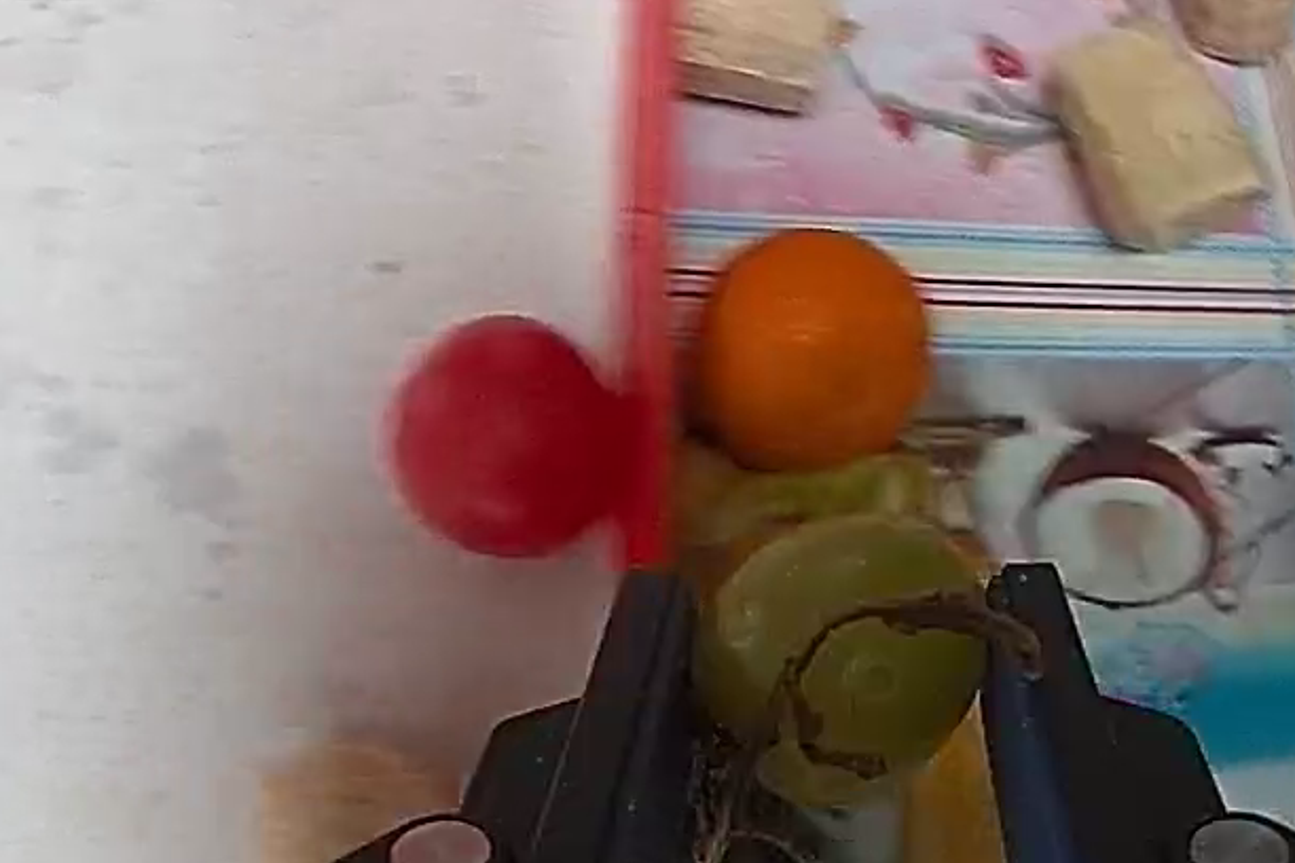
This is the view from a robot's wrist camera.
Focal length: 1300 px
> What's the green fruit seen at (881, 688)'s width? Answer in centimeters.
The green fruit seen at (881, 688): about 2.5 centimeters.
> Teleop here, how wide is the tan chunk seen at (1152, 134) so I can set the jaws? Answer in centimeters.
About 2.7 centimeters.
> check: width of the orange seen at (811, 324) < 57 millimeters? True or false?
True
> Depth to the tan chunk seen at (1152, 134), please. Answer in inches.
The tan chunk seen at (1152, 134) sits about 8.2 inches away.
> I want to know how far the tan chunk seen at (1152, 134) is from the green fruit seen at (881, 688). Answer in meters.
About 0.127 meters, straight-line.
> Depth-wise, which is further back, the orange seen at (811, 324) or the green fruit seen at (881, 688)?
The more distant is the orange.
